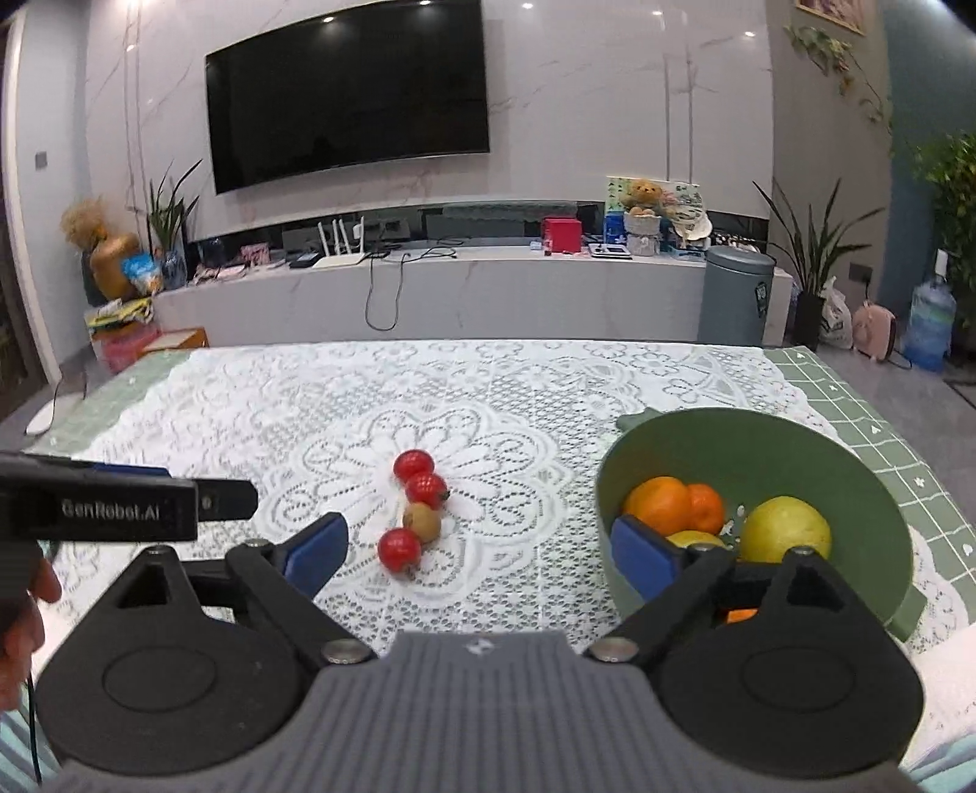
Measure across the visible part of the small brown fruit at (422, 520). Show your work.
Physical size ≈ 3.0 cm
Endpoints: (407, 506), (439, 535)
Size in the image = √((439 − 407)² + (535 − 506)²) = 43 px
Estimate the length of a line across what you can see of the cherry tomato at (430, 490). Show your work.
Physical size ≈ 3.3 cm
Endpoints: (406, 483), (449, 496)
Size in the image = √((449 − 406)² + (496 − 483)²) = 45 px
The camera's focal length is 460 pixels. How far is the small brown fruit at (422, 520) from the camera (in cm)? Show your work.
Depth = focal length × physical size / size in the image = 460 × 3.0 / 43 = 32.1 cm
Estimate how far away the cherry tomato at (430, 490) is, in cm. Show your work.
Depth = focal length × physical size / size in the image = 460 × 3.3 / 45 = 33.7 cm
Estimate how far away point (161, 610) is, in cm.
5.6
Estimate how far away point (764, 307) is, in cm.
128.9
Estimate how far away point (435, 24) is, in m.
1.239
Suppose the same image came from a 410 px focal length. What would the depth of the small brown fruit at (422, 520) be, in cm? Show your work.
Depth = focal length × physical size / size in the image = 410 × 3.0 / 43 = 28.6 cm
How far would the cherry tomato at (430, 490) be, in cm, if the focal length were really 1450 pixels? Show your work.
Depth = focal length × physical size / size in the image = 1450 × 3.3 / 45 = 106.3 cm
